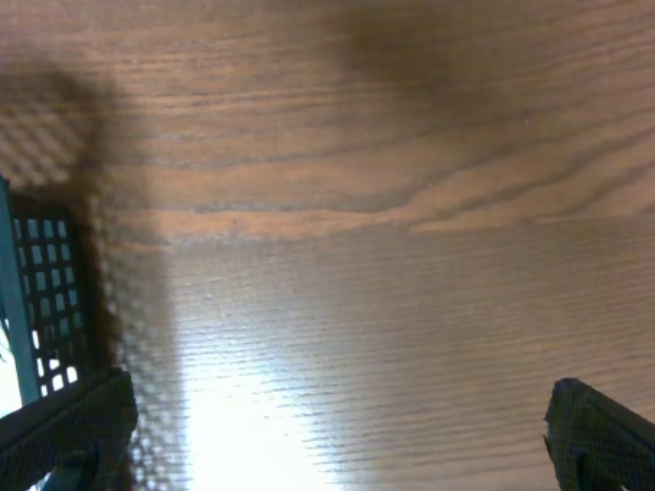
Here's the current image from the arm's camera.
the camera and point 39,232 less than 12 centimetres apart? Answer: No.
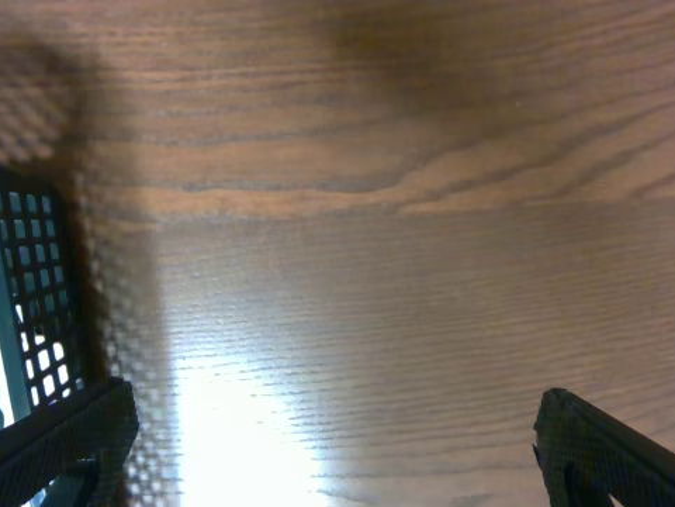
the camera and point 599,323 less than 10 centimetres apart? Answer: No.
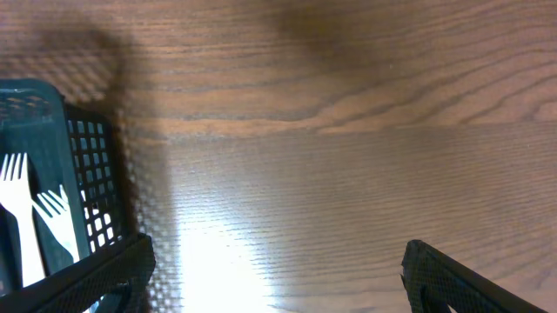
the camera and point 138,151 less than 20 centimetres apart? Answer: No.
